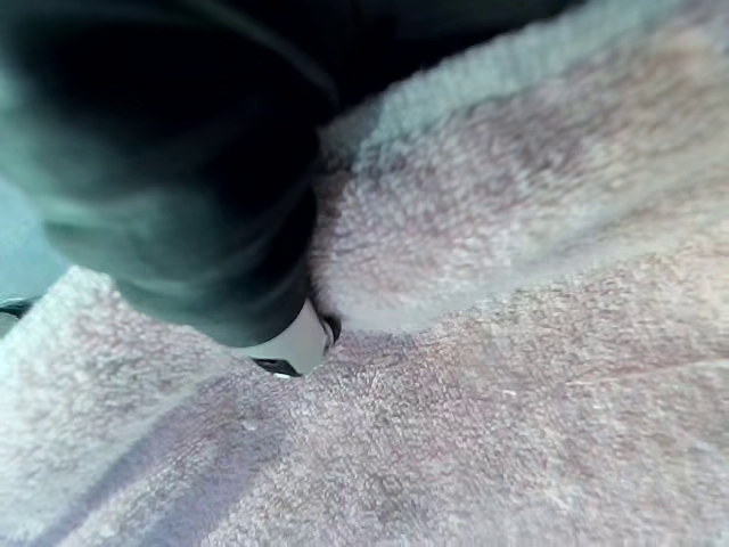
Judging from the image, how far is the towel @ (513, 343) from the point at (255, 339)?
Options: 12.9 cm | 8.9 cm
8.9 cm
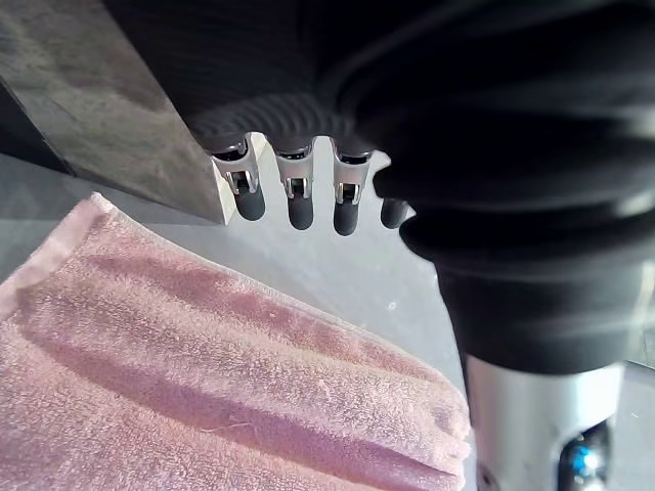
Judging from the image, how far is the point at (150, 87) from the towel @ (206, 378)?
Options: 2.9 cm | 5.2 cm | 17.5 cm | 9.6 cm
17.5 cm
